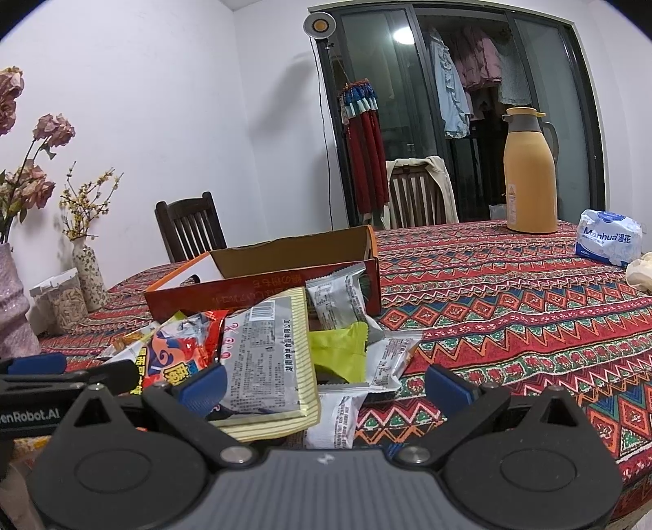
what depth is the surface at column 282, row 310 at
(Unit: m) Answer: 0.273 meters
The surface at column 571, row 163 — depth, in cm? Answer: 171.3 centimeters
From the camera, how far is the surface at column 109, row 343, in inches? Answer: 15.6 inches
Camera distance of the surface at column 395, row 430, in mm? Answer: 191 millimeters
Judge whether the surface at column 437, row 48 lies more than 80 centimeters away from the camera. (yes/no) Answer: Yes
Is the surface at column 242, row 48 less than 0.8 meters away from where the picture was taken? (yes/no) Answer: No
